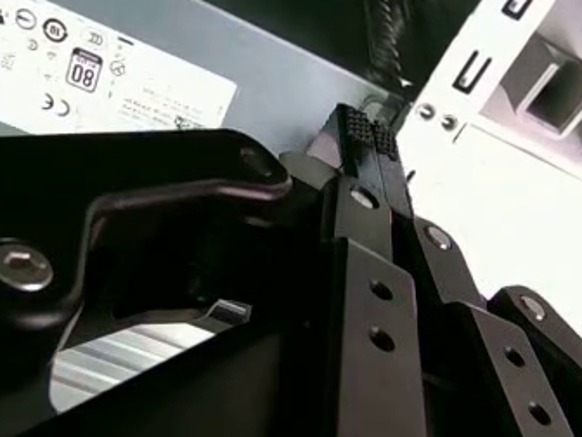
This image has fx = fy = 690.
Estimate how far the point at x=499, y=153 lies from the point at x=194, y=309 in the physical scene. (Unit: inches) Tell me briefly. roughly 12.3 inches
Kindly provide the distance between the point at x=387, y=404 and the point at x=380, y=181. (Unit: inches) Tell me briefly. approx 3.0 inches
How far away does the point at x=96, y=11 sit from the point where this was shot? (Unit: inches) Tell me briefly. Around 7.7 inches.
